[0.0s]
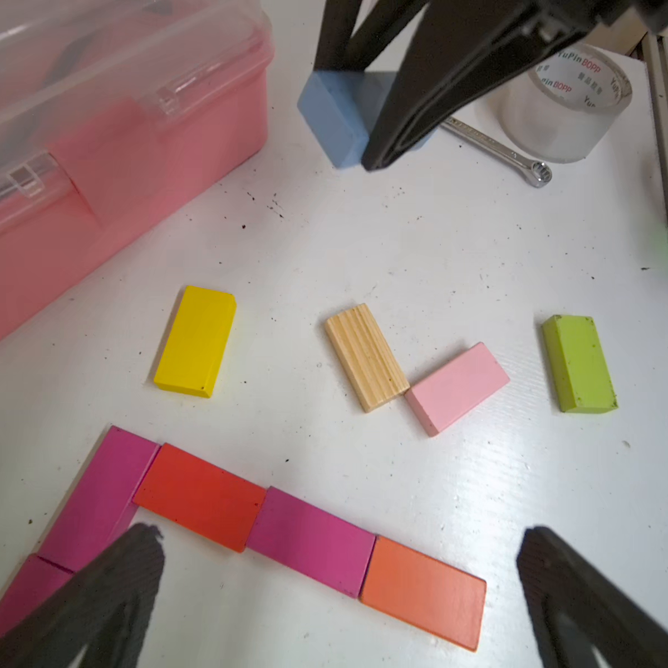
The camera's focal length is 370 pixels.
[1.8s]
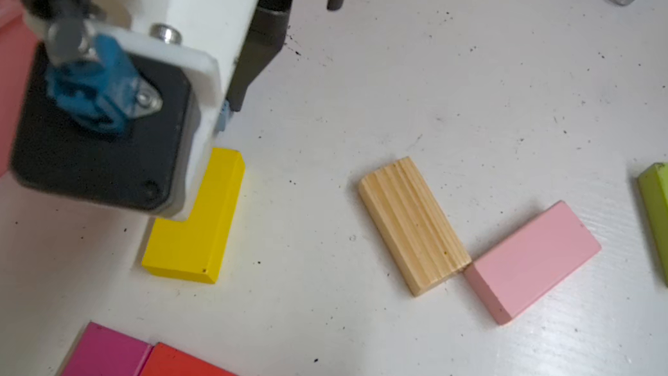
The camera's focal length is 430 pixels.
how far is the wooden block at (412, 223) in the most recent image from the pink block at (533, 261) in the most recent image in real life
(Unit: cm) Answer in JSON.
{"result_cm": 5.8}
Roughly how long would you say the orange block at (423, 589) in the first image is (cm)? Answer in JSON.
{"result_cm": 6.0}
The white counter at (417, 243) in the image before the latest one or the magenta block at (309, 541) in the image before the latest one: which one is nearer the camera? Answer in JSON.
{"result": "magenta block"}
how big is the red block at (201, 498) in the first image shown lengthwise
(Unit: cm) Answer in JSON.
{"result_cm": 5.9}
